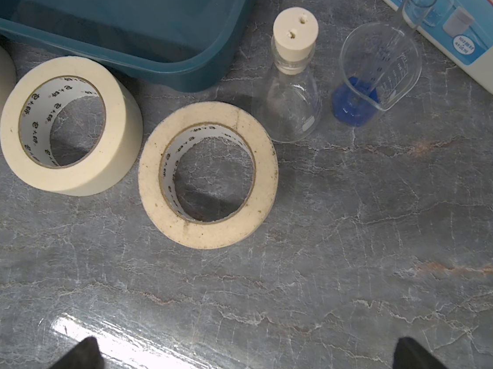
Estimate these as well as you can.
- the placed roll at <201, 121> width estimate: 117 mm
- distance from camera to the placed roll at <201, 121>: 255 mm
